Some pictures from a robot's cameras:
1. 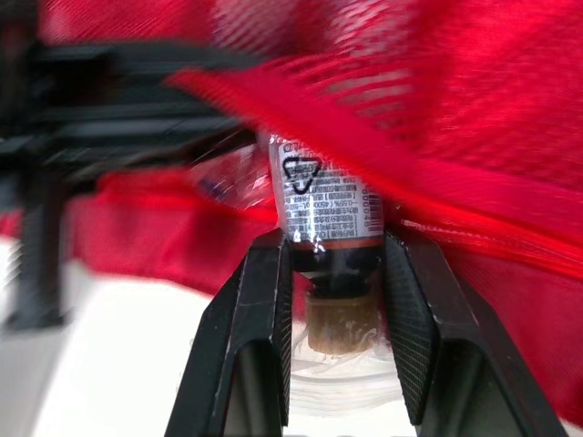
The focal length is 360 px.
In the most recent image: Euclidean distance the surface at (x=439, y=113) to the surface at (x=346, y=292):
4.9 cm
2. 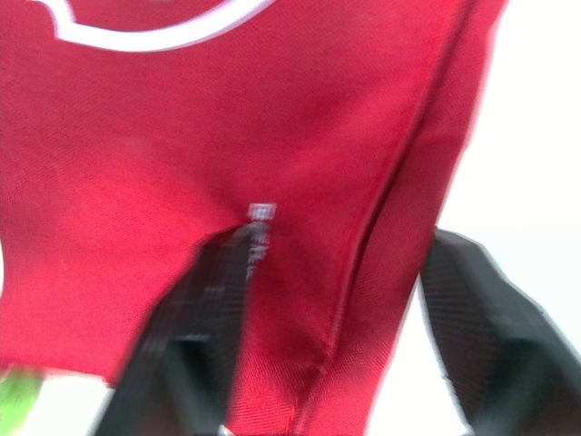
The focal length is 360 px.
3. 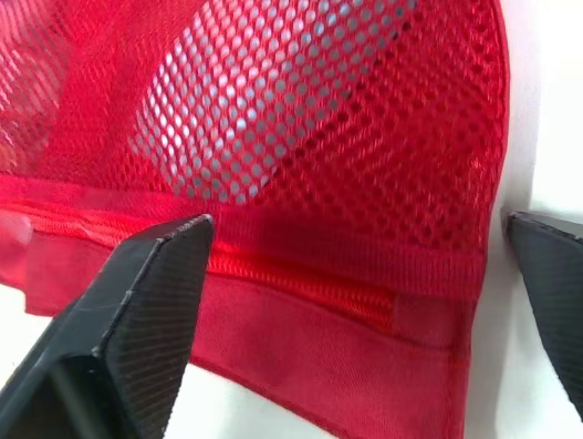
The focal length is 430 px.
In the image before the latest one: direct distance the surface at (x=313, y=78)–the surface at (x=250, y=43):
2.2 cm
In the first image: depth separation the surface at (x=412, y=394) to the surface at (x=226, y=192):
6.0 cm
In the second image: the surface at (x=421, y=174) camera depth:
9.2 cm
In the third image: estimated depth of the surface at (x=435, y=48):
9.8 cm
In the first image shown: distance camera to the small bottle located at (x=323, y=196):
8.3 cm
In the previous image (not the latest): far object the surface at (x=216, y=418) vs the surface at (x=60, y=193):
The surface at (x=60, y=193)
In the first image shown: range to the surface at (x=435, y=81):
8.5 cm
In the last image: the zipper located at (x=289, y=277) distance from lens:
11.2 cm
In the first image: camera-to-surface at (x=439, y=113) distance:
8.5 cm
